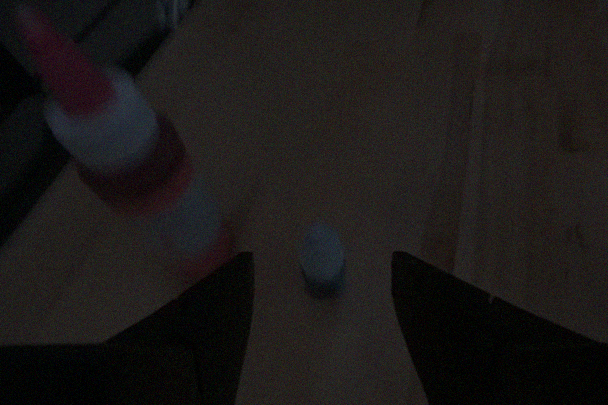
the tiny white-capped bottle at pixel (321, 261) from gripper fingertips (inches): 0.9
